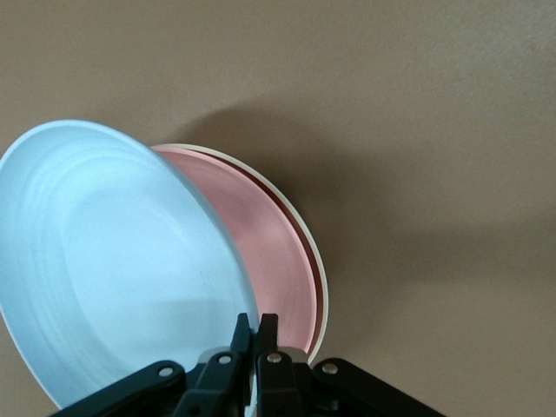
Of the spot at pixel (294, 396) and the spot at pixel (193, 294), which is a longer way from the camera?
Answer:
The spot at pixel (193, 294).
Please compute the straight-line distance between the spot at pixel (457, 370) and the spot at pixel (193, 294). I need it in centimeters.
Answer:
17.4 cm.
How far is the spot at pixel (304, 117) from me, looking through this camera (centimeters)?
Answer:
20.8 cm.
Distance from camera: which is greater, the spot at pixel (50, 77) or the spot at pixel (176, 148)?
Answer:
The spot at pixel (50, 77).
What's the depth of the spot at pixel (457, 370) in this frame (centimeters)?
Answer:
21.4 cm.
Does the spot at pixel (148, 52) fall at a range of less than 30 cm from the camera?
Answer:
Yes.
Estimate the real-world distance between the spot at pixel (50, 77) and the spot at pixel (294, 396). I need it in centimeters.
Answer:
29.4 cm.
